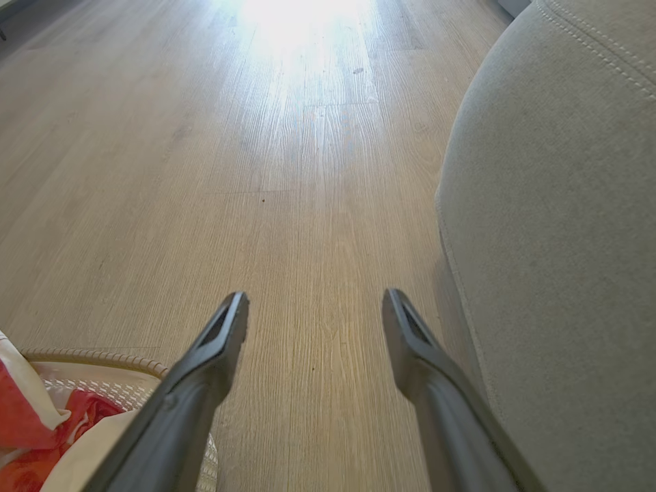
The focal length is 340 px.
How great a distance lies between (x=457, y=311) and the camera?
0.453 metres

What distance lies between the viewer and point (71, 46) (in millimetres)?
1181

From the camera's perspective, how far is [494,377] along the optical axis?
27.7 cm

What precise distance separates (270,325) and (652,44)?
0.428 m

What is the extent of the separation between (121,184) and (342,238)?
469 millimetres

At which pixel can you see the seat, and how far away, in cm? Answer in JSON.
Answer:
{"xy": [592, 240], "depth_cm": 17.7}

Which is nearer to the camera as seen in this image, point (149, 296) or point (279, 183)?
point (149, 296)

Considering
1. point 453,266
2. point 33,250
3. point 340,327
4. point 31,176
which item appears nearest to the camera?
point 453,266

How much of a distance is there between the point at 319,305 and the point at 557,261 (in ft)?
1.025

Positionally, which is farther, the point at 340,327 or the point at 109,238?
the point at 109,238

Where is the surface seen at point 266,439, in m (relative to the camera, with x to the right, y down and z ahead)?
(-0.068, 0.214, 0.369)

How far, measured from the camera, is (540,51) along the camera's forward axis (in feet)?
0.749

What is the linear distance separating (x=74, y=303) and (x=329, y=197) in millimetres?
438

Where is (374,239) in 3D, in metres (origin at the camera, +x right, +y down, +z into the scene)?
(0.073, -0.010, 0.536)

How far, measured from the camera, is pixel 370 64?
0.918m

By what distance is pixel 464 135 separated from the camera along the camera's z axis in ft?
1.047

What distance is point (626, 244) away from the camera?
15.8 cm

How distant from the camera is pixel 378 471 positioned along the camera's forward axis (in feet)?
1.139
